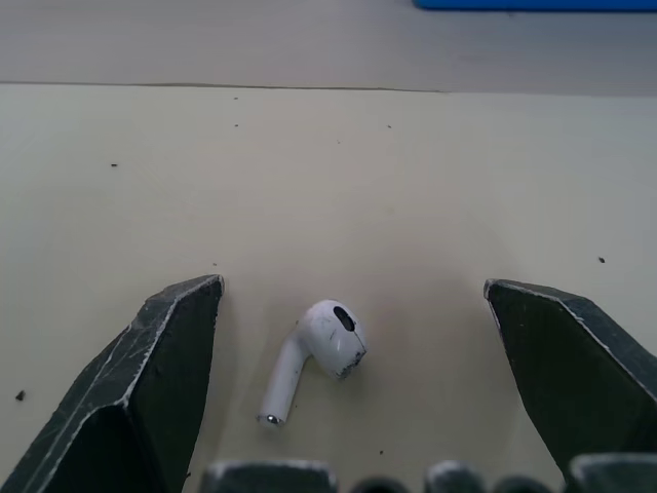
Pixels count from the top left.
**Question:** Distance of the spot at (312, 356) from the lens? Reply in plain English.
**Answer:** Measured from the camera, the spot at (312, 356) is 9.4 centimetres away.

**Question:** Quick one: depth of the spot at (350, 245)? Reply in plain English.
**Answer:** In this image, the depth of the spot at (350, 245) is roughly 10.9 centimetres.

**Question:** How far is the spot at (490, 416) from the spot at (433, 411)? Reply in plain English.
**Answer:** The real-world distance between the spot at (490, 416) and the spot at (433, 411) is approximately 1.2 centimetres.

